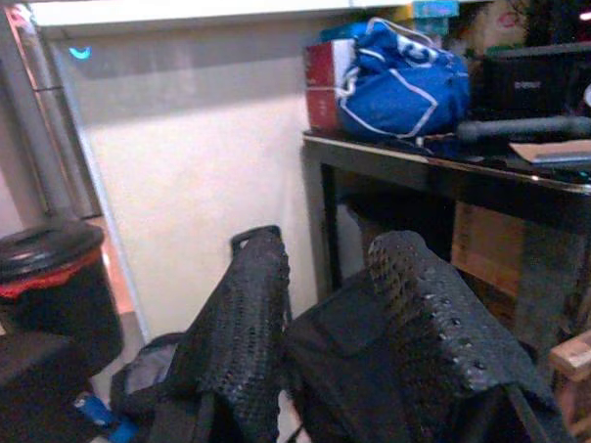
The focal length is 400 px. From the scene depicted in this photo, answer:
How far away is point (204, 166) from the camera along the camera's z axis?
94.7 cm

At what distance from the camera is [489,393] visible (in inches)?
2.73

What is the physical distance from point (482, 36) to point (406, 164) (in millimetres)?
578

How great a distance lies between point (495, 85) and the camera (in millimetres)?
929

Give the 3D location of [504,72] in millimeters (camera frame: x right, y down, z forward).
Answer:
(481, -343, 900)

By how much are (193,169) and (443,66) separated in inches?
23.17

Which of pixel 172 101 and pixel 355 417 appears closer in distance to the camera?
pixel 355 417

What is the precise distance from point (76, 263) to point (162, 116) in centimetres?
48.4

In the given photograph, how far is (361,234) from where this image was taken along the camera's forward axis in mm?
1141

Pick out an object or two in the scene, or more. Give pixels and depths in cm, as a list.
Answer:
- bin (46, 276): 100.5 cm

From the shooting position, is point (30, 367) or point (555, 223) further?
point (30, 367)

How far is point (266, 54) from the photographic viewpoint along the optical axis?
93.8cm

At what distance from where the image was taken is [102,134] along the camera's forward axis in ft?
2.75

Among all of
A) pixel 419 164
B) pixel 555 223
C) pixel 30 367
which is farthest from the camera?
pixel 30 367

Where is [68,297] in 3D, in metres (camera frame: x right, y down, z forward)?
(-0.602, 0.202, 1.055)

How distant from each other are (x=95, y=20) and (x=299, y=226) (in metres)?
0.66

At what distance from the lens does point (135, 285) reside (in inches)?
37.45

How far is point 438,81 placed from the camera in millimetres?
741
